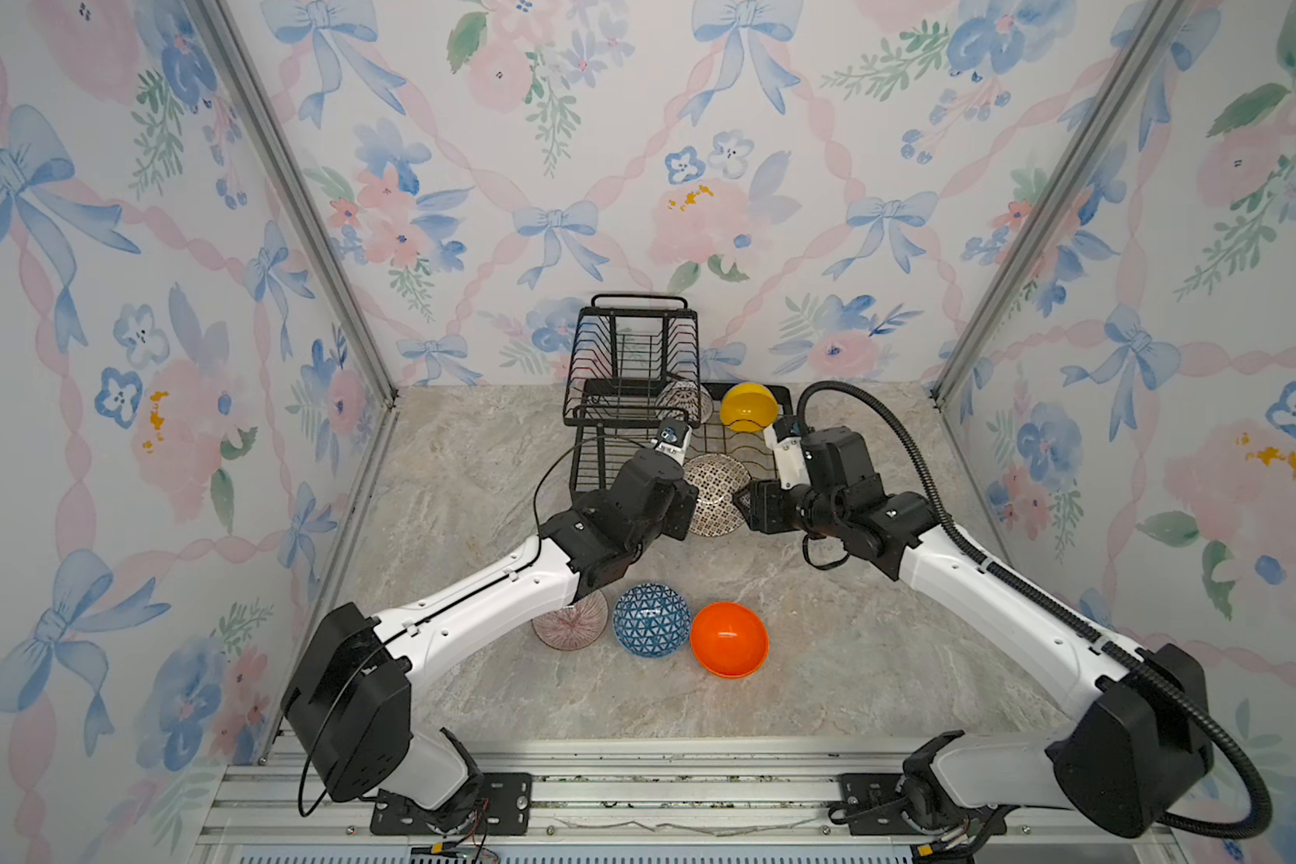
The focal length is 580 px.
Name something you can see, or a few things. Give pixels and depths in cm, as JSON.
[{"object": "blue patterned bowl", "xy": [651, 619], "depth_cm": 90.6}, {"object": "aluminium base rail frame", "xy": [656, 793], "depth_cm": 76.5}]
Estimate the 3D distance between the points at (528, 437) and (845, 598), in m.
0.647
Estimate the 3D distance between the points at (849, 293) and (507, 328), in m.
0.658
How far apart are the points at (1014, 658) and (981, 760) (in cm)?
16.2
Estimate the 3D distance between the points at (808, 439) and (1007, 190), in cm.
63.7
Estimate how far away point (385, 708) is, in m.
0.405
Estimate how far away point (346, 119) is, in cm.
85.1
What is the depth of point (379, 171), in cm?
91.0
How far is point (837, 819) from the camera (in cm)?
72.9
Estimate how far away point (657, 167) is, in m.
0.913
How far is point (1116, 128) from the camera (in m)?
0.829
